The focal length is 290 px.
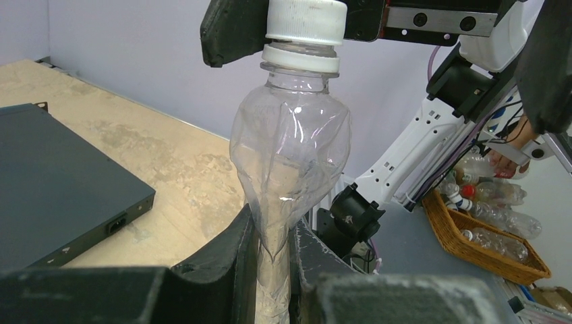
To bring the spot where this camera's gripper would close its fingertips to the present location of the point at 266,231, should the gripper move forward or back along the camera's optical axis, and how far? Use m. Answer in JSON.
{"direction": "back", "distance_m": 0.035}

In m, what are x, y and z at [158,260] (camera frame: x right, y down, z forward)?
(-0.193, 0.143, 0.427)

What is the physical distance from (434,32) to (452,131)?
0.36 metres

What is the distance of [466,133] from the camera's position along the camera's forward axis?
71.3cm

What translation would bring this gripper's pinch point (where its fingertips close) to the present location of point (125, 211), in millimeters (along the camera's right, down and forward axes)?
(-232, 46, 273)

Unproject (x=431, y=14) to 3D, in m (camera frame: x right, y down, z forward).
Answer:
(0.066, -0.069, 0.135)

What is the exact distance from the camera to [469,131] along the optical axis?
0.71m

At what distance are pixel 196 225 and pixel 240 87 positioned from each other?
37.8 centimetres

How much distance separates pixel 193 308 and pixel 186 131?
70.6 centimetres

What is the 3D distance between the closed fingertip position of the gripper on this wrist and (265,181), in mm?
41

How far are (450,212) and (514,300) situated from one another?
239mm

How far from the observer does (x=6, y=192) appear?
36.8cm

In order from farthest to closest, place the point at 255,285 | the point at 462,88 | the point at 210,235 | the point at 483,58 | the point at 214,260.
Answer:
1. the point at 210,235
2. the point at 462,88
3. the point at 483,58
4. the point at 255,285
5. the point at 214,260

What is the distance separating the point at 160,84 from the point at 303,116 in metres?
0.74

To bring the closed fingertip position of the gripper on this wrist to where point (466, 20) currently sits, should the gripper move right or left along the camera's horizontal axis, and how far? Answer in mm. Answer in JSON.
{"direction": "right", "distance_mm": 88}

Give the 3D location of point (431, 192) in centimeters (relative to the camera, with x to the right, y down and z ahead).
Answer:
(40.4, 8.2, 82.7)

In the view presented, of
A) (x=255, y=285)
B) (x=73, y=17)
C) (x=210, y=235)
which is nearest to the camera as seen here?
(x=255, y=285)

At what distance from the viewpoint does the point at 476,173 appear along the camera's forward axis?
863mm

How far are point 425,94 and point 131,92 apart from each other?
75.0 centimetres

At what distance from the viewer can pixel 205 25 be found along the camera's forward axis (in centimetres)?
9.2

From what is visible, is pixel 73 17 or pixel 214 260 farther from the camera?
pixel 73 17

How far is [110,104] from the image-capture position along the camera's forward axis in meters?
0.67

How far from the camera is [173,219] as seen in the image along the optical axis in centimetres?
49.4

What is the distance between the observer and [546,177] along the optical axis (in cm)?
89.2

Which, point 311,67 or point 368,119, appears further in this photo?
point 368,119

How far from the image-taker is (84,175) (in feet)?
1.43

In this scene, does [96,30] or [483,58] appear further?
[96,30]
